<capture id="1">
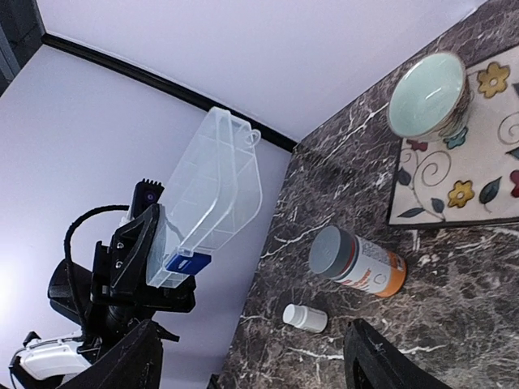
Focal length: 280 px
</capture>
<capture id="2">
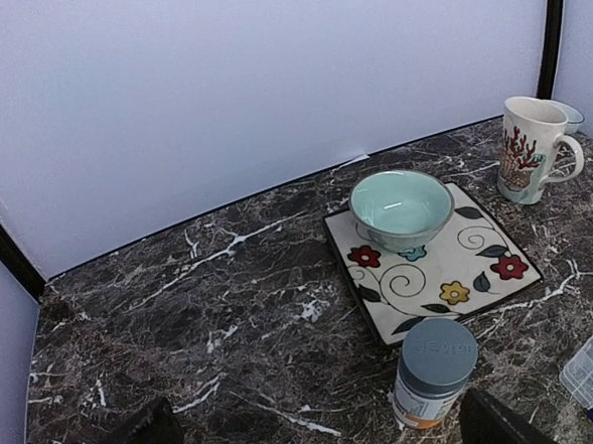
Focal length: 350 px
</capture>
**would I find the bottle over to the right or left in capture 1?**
right

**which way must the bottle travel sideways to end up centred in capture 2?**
left

